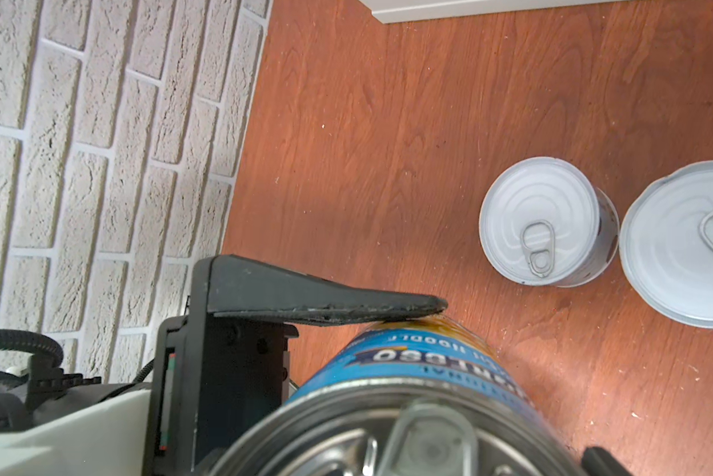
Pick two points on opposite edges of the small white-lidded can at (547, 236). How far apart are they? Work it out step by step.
Physical size ~ 7.3 cm
Edge pixels: (545, 285), (552, 158)
Apparent size = sqrt((552 - 545)**2 + (285 - 158)**2) = 127 px
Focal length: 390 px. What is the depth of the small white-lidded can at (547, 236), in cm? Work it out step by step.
Depth = focal length * physical size / apparent size = 390 * 7.3 / 127 = 22.4 cm
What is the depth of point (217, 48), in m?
0.635
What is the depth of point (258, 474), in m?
0.068
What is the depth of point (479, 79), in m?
0.347
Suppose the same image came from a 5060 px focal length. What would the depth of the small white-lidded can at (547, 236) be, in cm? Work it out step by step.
Depth = focal length * physical size / apparent size = 5060 * 7.3 / 127 = 290.9 cm
